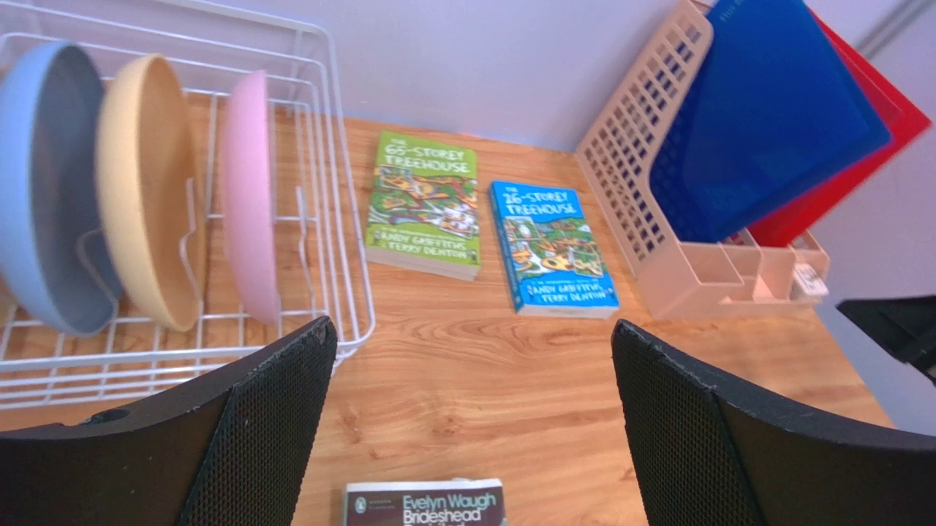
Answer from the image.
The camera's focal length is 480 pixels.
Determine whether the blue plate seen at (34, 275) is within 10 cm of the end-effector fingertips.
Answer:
No.
